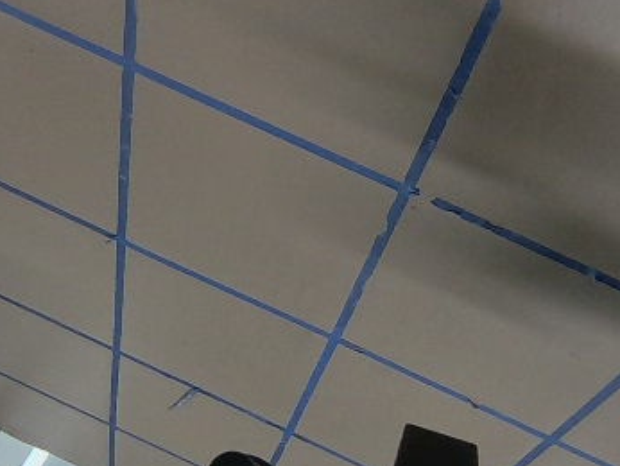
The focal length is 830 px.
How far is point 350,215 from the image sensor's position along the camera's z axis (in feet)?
2.270

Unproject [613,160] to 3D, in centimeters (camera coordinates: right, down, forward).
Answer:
(20.3, -4.8, 55.4)

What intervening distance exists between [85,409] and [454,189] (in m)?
0.799

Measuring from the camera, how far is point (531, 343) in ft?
2.371

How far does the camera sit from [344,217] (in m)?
0.695

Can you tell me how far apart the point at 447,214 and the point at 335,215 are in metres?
0.099

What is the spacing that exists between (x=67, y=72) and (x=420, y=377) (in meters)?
0.438

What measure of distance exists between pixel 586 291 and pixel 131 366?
61.5 centimetres

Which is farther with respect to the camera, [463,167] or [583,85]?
[463,167]

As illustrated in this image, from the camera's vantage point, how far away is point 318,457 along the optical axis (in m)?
1.050

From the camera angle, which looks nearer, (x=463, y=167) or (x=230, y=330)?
(x=463, y=167)

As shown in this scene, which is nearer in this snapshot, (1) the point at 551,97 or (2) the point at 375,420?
(1) the point at 551,97

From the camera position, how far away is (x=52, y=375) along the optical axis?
117.4 centimetres

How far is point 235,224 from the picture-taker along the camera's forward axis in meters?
0.759

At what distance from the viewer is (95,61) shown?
0.673m

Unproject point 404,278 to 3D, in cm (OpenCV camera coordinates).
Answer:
(8.2, 4.0, 72.4)

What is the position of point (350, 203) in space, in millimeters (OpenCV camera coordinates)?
(33, -24, 681)

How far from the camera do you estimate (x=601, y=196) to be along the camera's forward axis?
22.79 inches

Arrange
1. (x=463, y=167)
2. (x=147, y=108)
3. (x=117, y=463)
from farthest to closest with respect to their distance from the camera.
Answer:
(x=117, y=463)
(x=147, y=108)
(x=463, y=167)

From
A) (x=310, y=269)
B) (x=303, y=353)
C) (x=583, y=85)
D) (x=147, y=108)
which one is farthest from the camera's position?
(x=303, y=353)

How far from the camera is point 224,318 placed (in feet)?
2.897

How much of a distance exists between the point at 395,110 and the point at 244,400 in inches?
20.83

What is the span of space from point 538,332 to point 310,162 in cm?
24.7
